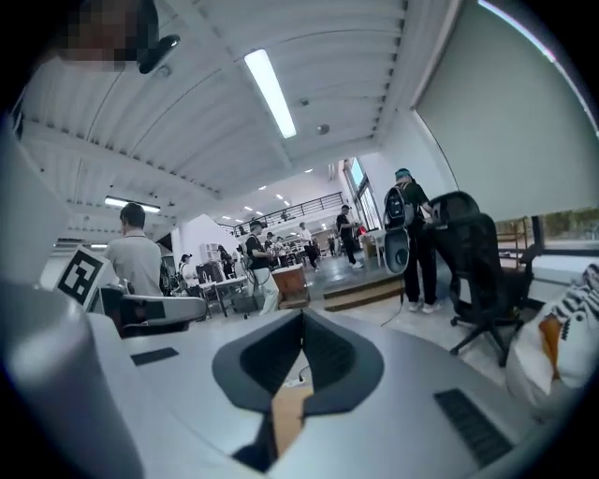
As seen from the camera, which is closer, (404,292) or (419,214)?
(419,214)

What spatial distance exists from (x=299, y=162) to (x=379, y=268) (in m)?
2.670

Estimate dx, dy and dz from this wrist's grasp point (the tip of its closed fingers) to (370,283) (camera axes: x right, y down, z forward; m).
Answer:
(1.103, 0.640, 2.023)

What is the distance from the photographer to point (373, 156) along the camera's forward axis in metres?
2.752

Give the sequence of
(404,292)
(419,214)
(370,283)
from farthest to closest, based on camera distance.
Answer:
(370,283) > (404,292) > (419,214)

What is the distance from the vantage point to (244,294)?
2.779 m

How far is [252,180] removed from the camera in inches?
110.34

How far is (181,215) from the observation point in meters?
3.043

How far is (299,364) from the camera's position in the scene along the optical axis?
1070 millimetres

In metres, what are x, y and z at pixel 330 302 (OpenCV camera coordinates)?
(0.437, 0.968, 2.078)

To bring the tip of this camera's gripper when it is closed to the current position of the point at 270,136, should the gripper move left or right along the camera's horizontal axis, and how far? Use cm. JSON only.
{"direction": "left", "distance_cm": 45.1}

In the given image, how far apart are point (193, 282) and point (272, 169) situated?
2.958 meters

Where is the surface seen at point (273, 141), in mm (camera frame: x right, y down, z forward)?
(-437, -1494, 1870)

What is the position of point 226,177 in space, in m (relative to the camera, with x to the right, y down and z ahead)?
(-1.542, -1.273, 2.516)

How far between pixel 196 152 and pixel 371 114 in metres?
2.855

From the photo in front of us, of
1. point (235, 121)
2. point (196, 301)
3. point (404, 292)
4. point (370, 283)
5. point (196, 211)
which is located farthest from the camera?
point (196, 211)

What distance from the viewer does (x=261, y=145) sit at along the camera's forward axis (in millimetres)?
2023

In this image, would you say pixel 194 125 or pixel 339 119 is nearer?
pixel 194 125

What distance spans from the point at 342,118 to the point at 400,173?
4.415 feet

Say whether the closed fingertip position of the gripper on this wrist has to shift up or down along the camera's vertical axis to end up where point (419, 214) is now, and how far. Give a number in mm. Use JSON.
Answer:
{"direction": "up", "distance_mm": 302}

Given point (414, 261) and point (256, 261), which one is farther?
point (256, 261)

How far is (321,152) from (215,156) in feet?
6.363

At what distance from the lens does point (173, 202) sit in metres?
2.495

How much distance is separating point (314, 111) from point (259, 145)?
100.2 cm

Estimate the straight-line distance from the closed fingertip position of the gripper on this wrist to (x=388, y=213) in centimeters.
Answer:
155.5

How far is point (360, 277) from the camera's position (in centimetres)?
248.4

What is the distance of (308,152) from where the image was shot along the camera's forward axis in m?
2.551
